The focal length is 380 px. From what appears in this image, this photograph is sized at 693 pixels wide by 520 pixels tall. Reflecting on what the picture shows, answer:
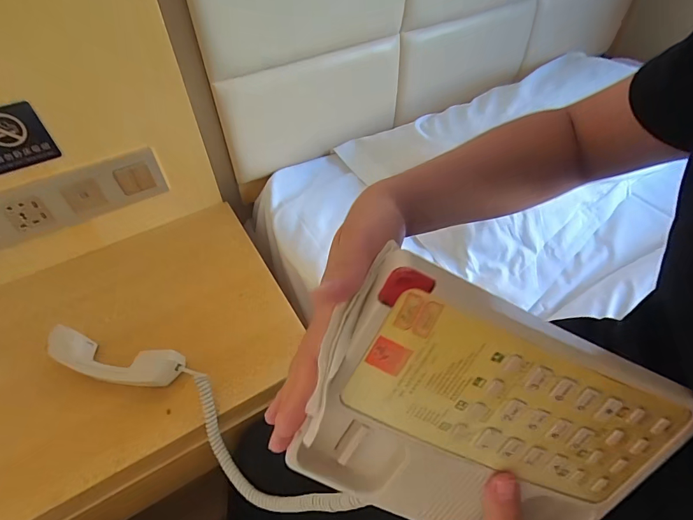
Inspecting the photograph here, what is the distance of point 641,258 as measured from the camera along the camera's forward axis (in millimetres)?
655

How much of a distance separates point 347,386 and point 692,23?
1585 mm

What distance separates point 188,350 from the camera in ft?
1.928

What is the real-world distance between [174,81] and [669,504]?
807 mm

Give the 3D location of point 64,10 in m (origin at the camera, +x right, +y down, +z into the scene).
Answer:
(-0.412, -0.364, 0.524)

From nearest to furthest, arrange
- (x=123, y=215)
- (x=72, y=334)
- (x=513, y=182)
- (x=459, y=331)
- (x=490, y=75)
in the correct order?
(x=459, y=331), (x=513, y=182), (x=72, y=334), (x=123, y=215), (x=490, y=75)

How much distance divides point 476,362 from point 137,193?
0.688 meters

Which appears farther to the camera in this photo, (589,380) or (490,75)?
(490,75)

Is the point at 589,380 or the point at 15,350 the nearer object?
the point at 589,380

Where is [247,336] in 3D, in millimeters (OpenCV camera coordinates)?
(-157, 119, 604)

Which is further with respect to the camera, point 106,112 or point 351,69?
point 351,69

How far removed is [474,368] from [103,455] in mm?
511

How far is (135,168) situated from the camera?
65.9 cm

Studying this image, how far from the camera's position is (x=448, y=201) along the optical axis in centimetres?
33.6

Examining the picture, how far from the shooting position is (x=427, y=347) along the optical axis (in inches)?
8.81

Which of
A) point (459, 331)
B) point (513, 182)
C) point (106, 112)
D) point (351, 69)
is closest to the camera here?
point (459, 331)

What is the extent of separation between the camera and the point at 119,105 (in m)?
0.643

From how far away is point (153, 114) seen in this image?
2.189 feet

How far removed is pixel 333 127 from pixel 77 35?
0.536 meters

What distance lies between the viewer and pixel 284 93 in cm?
76.2

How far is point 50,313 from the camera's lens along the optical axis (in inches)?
24.53

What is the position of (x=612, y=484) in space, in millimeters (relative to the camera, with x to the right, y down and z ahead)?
(175, 148, 271)

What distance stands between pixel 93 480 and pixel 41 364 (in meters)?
0.217
